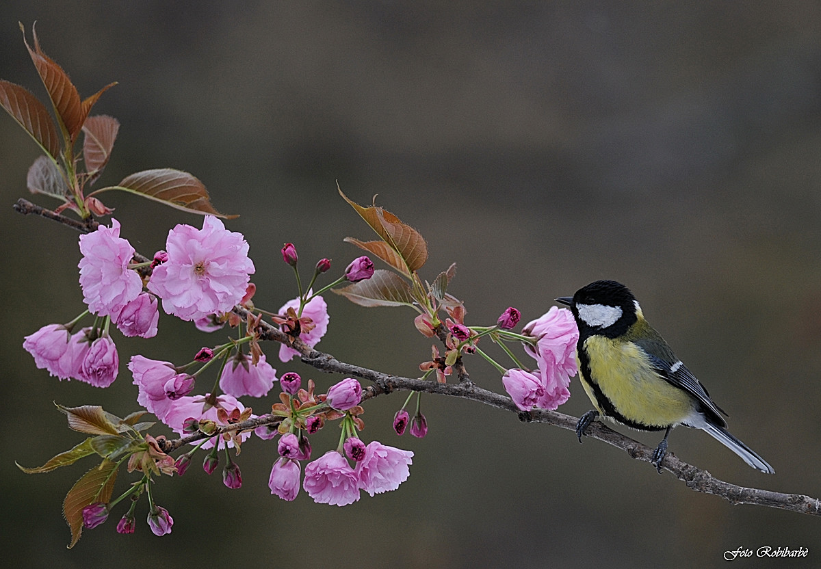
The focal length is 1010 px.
### Would the great tit go between two walls 5.1 inches apart?
Yes

### What is the length of the great tit at its widest or tallest, whichever is longer?
5.2 inches

